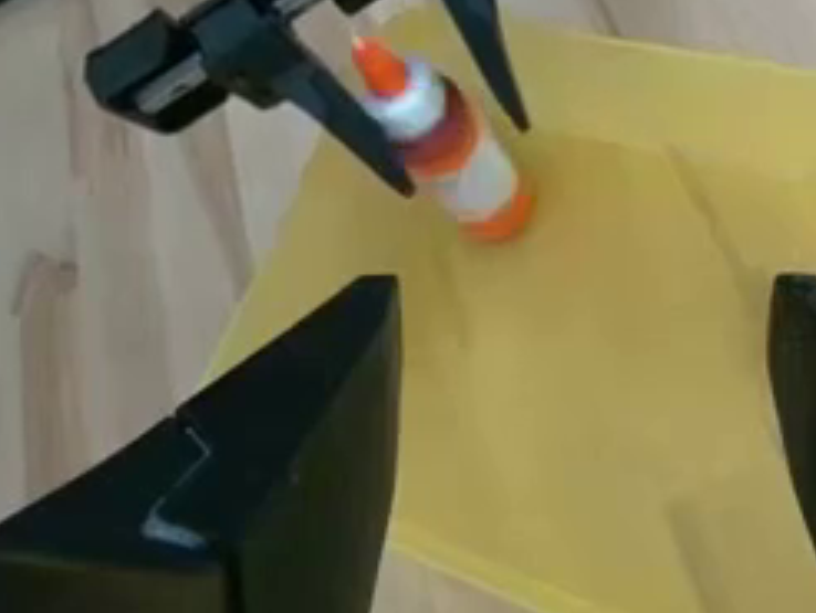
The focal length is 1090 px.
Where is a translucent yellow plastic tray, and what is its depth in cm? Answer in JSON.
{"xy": [728, 170], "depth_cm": 41.4}
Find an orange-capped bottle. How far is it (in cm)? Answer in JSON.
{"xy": [456, 157], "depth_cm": 38.1}
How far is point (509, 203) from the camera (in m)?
0.42
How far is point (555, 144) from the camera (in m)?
0.45
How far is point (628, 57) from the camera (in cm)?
38.3
